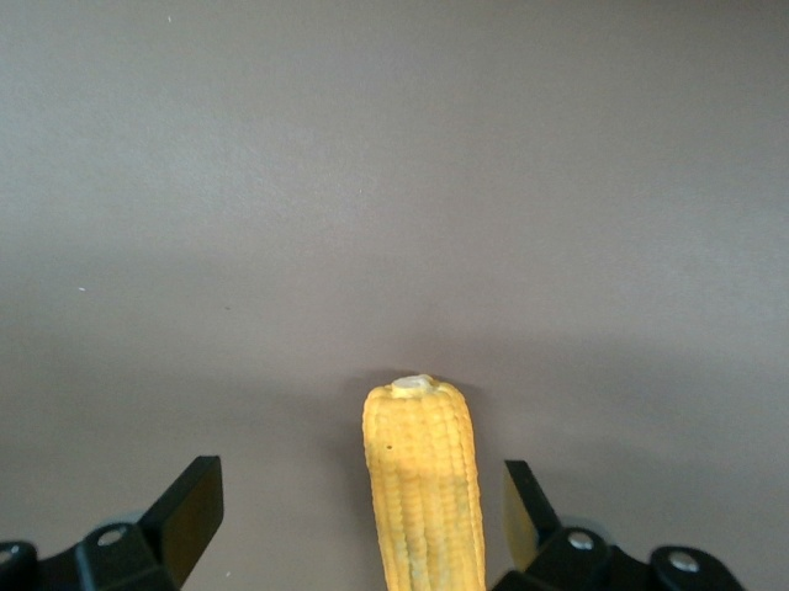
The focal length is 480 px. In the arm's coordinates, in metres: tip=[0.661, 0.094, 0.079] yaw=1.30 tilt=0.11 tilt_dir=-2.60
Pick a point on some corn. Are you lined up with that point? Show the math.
Corn: at (417, 419)
Spot straight below the gripper: (377, 435)
Error right in the picture ~ 0.017 m
Error up in the picture ~ 0.007 m
Picture right, in the arm's axes = (cos(yaw), sin(yaw)) = (cos(1.30), sin(1.30)) = (0.267, 0.964)
Picture up, in the arm's axes = (-sin(yaw), cos(yaw)) = (-0.964, 0.267)
Move = error right * picture right + error up * picture up = 0.017 * (0.267, 0.964) + 0.007 * (-0.964, 0.267) = (-0.002, 0.018) m
New position = tip + move = (0.661, 0.094) + (-0.002, 0.018) = (0.659, 0.112) m
Distance to move = sqrt((-0.002)**2 + 0.018**2) = 0.018 m
Lined up (within 0.02 m)? 0.018 < 0.02, so yes
